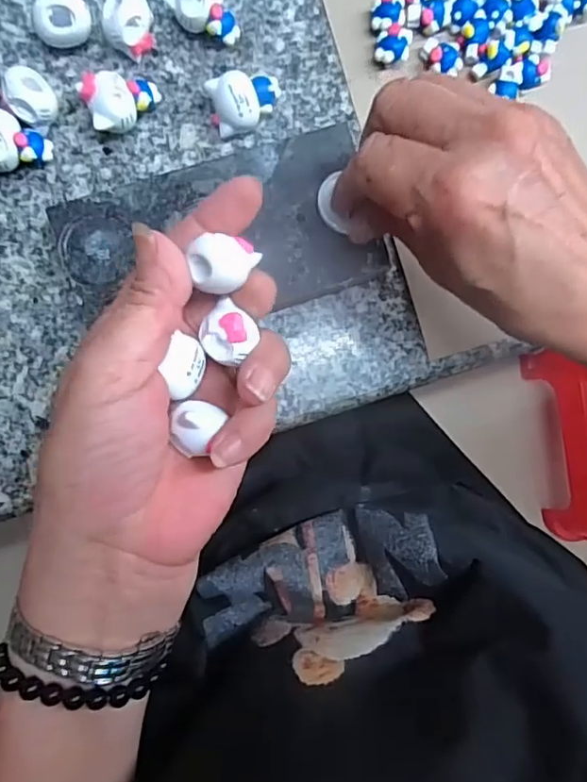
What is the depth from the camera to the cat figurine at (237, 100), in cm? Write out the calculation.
Edge pixels: (212, 109), (280, 90)
True size across the line of sight ~ 3.4 cm
Size in the image = sqrt((280 - 212)**2 + (109 - 90)**2) = 71 px
Focal length ~ 550 px
Distance = focal length * true size / size in the image = 550 * 3.4 / 71 = 26.3 cm
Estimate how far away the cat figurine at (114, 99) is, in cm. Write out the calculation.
Edge pixels: (79, 96), (161, 96)
True size across the line of sight ~ 3.9 cm
Size in the image = 161 - 79 = 82 px
Distance = focal length * true size / size in the image = 550 * 3.9 / 82 = 26.2 cm
